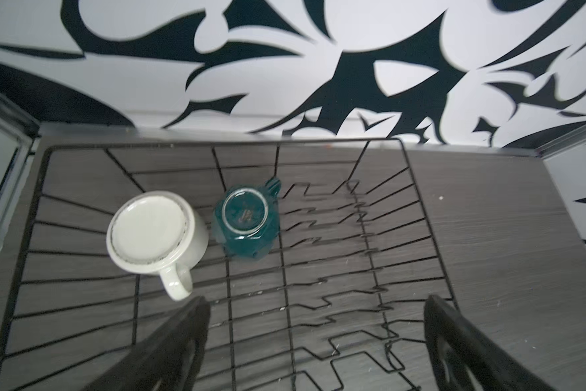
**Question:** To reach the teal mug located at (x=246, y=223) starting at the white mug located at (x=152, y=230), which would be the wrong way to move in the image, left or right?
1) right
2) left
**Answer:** 2) left

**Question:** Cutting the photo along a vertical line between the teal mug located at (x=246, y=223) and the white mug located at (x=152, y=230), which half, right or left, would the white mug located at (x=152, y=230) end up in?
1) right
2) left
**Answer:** 2) left

